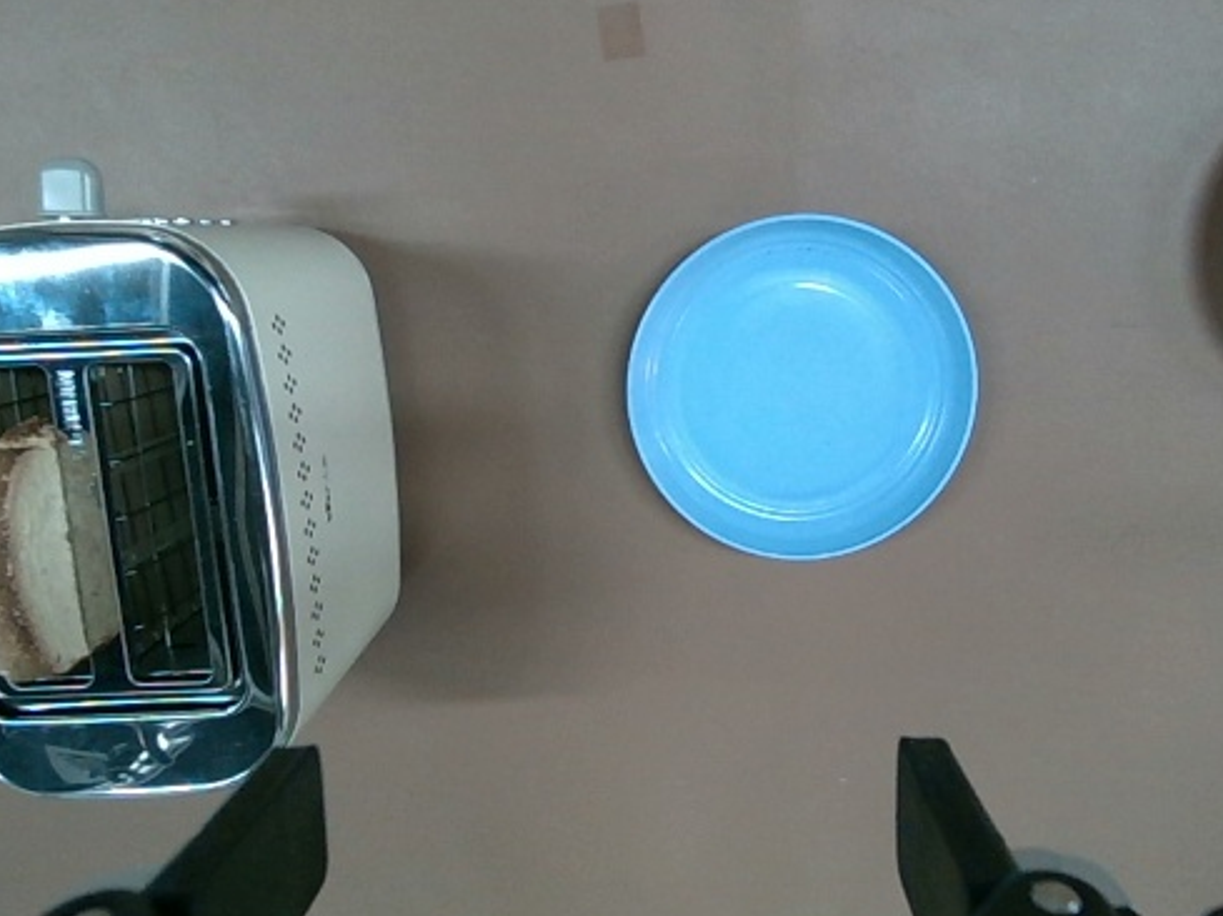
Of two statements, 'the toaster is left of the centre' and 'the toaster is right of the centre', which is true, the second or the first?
The first
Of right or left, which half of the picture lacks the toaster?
Right
